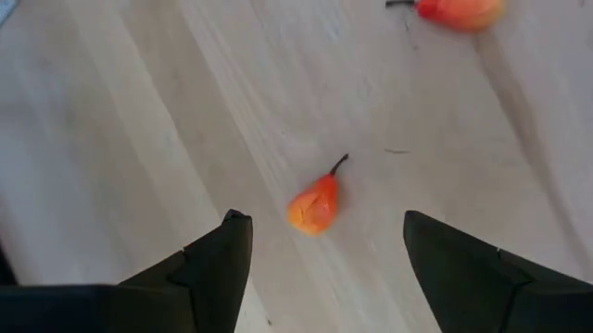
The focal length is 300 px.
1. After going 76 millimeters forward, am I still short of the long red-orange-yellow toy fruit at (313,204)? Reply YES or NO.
NO
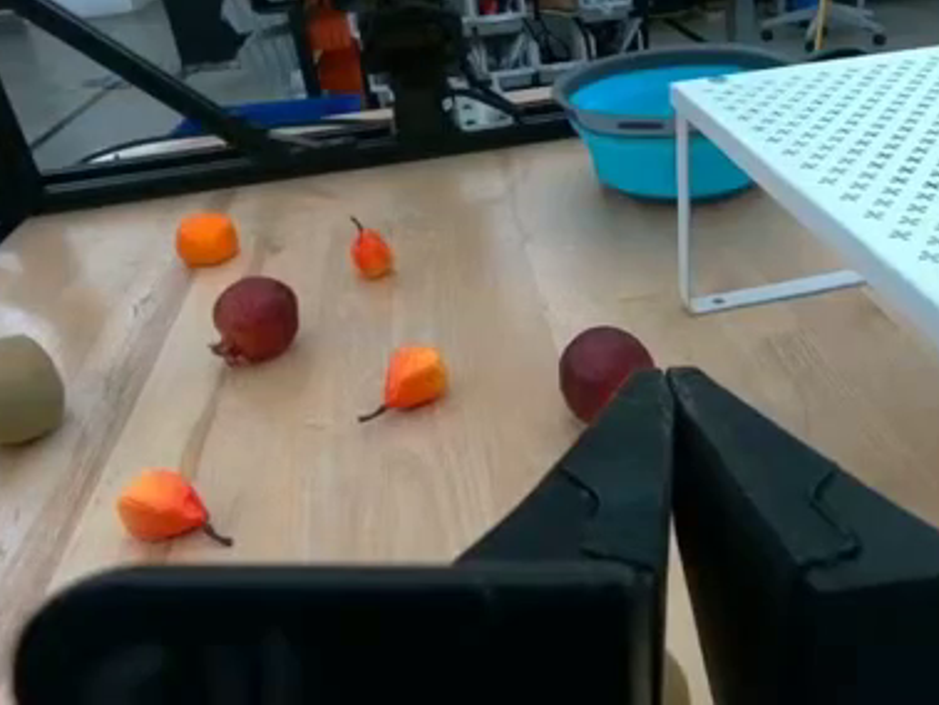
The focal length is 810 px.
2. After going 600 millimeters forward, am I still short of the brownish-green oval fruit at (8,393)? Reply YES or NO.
NO
